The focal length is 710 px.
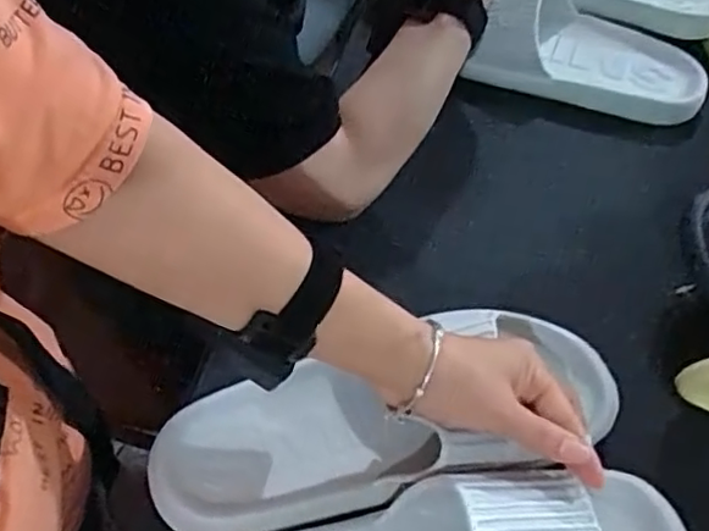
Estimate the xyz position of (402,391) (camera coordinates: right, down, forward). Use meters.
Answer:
(0.025, 0.069, 0.402)

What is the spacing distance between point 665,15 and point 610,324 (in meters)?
0.326

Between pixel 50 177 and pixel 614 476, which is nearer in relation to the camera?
pixel 50 177

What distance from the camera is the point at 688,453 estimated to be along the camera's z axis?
49.2 cm

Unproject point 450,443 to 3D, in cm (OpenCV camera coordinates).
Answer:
(5.2, 9.9, 41.2)

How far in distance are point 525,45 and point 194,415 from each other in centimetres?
44.3

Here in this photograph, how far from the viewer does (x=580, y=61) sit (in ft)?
2.253

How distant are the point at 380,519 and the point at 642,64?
1.609 ft

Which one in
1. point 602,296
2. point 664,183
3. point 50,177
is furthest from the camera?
point 664,183

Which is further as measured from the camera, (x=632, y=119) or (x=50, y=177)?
(x=632, y=119)

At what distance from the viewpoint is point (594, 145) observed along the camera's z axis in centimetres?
65.3

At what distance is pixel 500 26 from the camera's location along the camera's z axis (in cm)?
66.1

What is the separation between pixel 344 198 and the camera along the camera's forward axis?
1.728 ft

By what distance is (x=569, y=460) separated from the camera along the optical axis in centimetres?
40.7

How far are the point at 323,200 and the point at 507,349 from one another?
18.3 centimetres

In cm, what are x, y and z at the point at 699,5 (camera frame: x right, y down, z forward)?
(31.1, -23.8, 69.7)

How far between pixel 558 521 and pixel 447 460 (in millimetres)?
65

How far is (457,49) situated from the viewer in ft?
1.720

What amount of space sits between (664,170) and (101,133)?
504 millimetres

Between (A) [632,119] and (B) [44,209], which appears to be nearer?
(B) [44,209]

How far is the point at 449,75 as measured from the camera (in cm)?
51.8

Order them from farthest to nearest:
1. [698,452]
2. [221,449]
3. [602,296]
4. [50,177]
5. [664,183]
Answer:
[664,183] > [602,296] > [698,452] > [221,449] > [50,177]

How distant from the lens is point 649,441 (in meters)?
0.493
